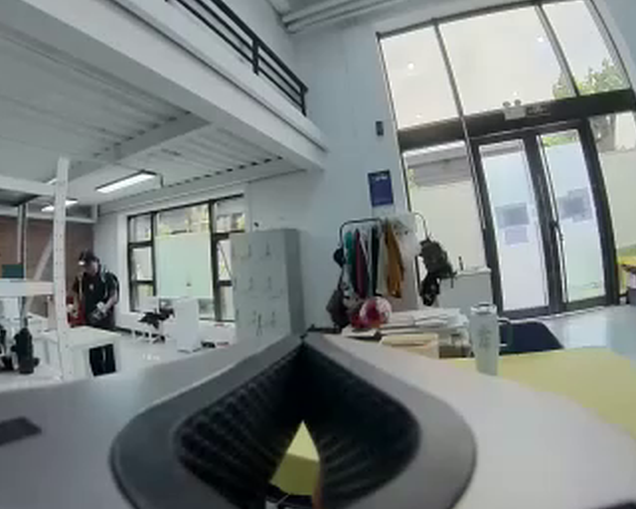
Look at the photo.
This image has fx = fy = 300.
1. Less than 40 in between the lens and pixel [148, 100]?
No
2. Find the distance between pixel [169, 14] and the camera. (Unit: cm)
141.3 cm
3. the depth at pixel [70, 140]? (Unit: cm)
261.2 cm
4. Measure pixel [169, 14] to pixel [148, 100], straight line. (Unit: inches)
38.1 in
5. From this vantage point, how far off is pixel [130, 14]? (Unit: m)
1.224 m
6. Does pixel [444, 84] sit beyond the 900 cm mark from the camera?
No
